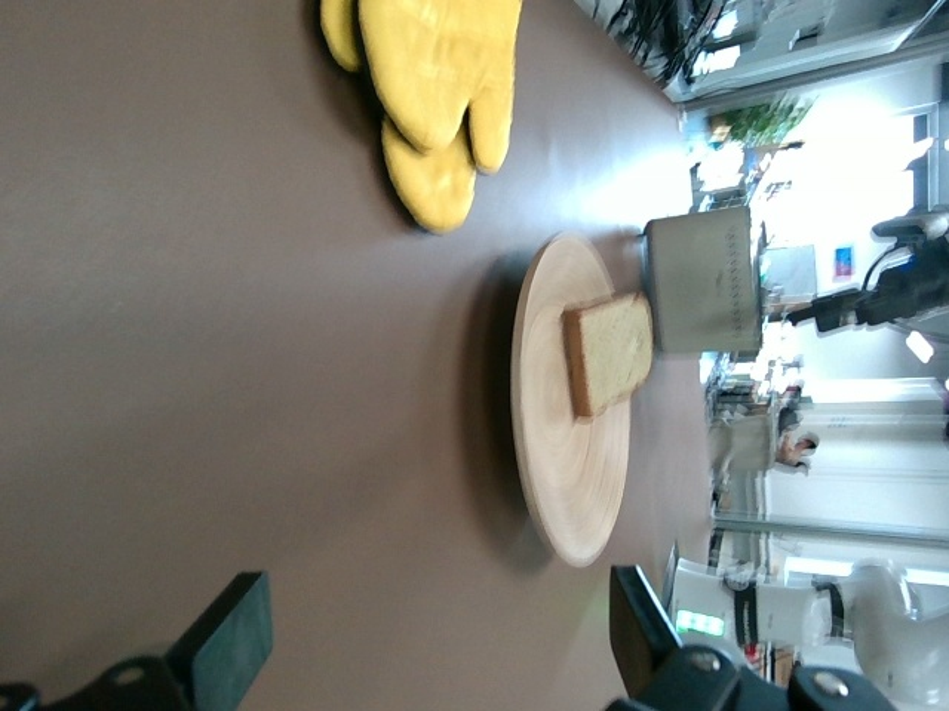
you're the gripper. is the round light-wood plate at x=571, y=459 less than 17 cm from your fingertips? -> no
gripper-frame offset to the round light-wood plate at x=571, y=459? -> 9.9 cm right / 6.6 cm down / 38.6 cm forward
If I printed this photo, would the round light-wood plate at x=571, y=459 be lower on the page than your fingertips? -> no
